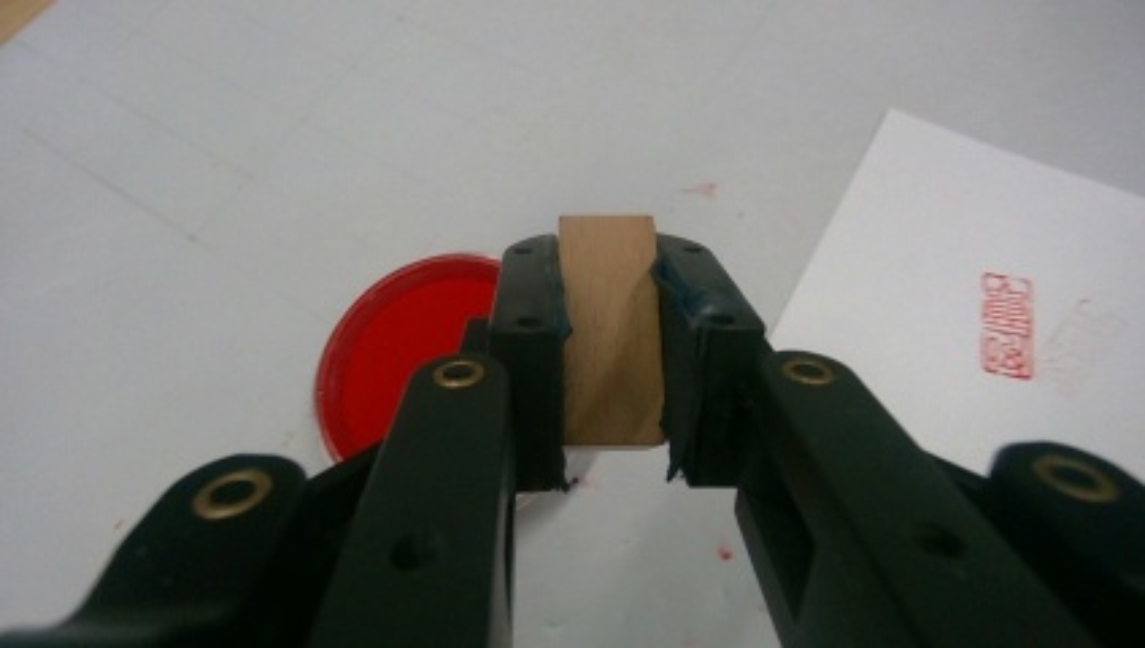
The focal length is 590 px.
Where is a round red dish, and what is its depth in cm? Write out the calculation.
Pixel: (398, 330)
Endpoints: (322, 425), (467, 254)
Size in the image = sqrt((467 - 322)**2 + (425 - 254)**2) = 224 px
Physical size ~ 6.3 cm
Distance = focal length * physical size / size in the image = 590 * 6.3 / 224 = 16.6 cm
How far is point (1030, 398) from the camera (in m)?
0.160
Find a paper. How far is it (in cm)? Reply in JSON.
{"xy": [970, 290], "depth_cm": 17.3}
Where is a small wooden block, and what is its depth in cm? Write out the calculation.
Pixel: (614, 371)
Endpoints: (608, 218), (615, 445)
Size in the image = sqrt((615 - 608)**2 + (445 - 218)**2) = 227 px
Physical size ~ 4.0 cm
Distance = focal length * physical size / size in the image = 590 * 4.0 / 227 = 10.4 cm
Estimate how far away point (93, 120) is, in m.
0.234
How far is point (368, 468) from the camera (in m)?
0.075
